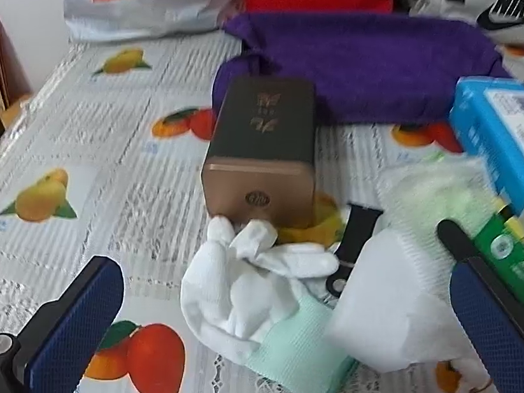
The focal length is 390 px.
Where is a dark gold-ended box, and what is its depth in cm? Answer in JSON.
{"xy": [260, 158], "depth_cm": 27.0}
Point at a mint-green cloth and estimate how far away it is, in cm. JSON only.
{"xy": [295, 353], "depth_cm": 21.9}
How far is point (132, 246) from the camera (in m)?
0.278
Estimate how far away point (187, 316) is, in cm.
21.3
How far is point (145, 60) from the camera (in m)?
0.485
